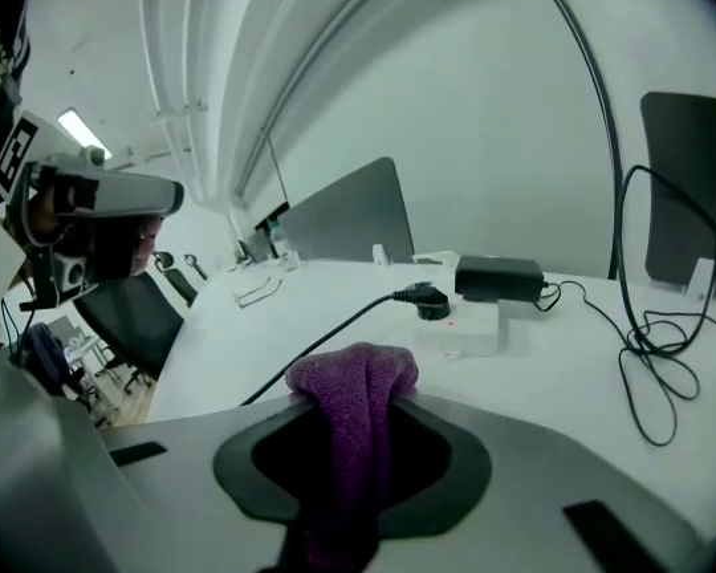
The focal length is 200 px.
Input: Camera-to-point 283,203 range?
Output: 60.8 in
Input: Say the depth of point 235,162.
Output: 64.1 in
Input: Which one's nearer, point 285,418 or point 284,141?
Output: point 285,418
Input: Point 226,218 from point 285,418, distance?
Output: 154.5 in
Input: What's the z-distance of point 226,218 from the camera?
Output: 119.0 in
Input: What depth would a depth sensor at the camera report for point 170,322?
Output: 20.4 in
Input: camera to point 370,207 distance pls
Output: 19.0 in
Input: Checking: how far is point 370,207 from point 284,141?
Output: 45.5 in
